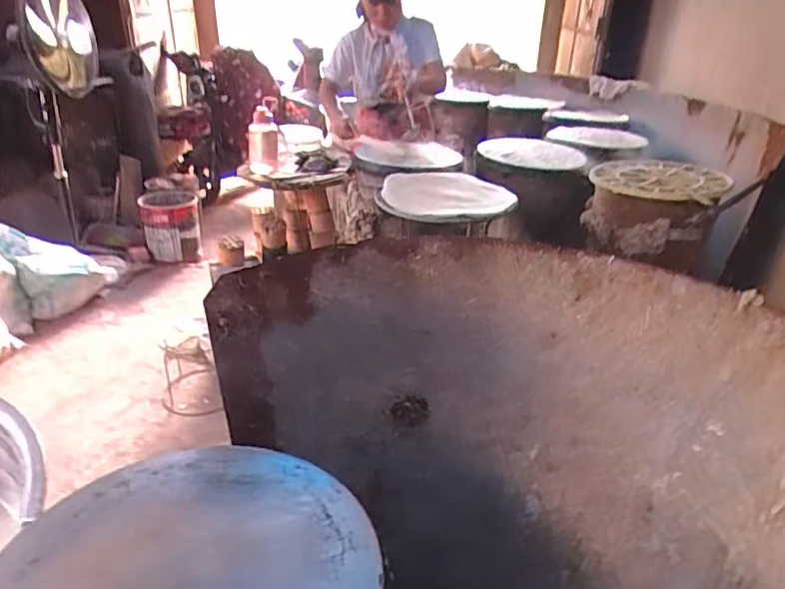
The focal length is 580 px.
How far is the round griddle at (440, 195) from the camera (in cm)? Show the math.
Endpoints: (378, 198), (517, 198)
True size: about 37.0 cm
Size in the image = 517 - 378 = 139 px
Distance = focal length * true size / size in the image = 580 * 37.0 / 139 = 154.4 cm
